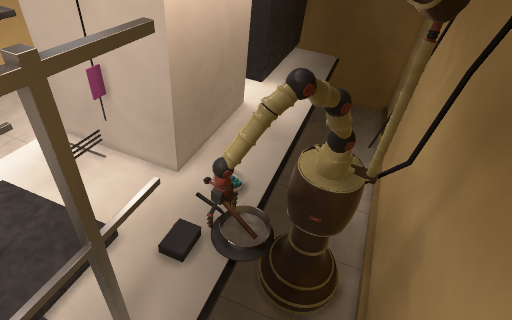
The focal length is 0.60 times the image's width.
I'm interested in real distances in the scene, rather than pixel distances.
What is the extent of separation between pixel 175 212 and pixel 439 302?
1.154 metres

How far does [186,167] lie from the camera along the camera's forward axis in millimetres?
1798

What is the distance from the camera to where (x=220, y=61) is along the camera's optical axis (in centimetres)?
183.8

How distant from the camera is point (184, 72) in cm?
149.8

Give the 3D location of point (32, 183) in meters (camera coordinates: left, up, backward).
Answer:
(1.145, -0.120, -1.587)

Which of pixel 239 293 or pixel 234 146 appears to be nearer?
pixel 234 146

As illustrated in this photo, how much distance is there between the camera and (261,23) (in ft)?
8.145

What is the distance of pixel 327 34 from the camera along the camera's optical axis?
12.891 ft

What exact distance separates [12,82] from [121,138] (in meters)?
1.366

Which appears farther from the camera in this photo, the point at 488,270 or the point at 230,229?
the point at 230,229

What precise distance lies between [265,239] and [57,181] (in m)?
0.923

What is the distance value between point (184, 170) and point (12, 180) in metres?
0.861

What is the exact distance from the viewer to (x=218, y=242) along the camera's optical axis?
140.4 centimetres

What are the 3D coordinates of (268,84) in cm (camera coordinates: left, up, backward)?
(-11.1, 67.3, -276.2)

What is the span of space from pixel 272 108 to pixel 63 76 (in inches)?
49.97

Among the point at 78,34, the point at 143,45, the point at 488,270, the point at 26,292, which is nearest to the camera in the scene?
the point at 488,270

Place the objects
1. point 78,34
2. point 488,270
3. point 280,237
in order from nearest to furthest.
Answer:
point 488,270 < point 78,34 < point 280,237

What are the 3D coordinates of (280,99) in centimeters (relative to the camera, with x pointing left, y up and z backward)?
(-8.3, 20.6, -105.5)

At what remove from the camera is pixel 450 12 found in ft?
3.207

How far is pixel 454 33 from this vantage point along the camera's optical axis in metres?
2.020

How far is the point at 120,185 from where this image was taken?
5.369 feet

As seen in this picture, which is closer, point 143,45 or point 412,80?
point 412,80

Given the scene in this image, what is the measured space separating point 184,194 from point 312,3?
3.194 m
